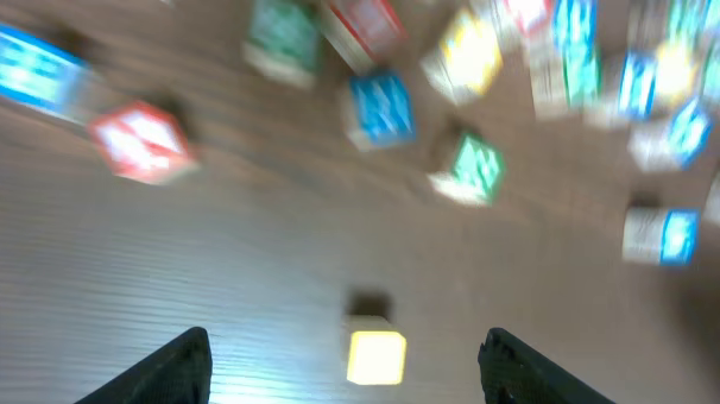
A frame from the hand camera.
For a viewer looking at a mirror reflection of this photo, which item sits on the left-hand side, the yellow cube at (378, 346) or the blue-faced cube at (19, 67)? The yellow cube.
After rotating the picture half a turn, is the yellow cube at (378, 346) on the left or right of the blue-faced cube at (19, 67)? Left.
In a Cartesian frame with y pointing up over the image, would subtracting the y of the blue-faced cube at (19, 67) from the y of the yellow cube at (378, 346) give a negative or positive number? Negative.
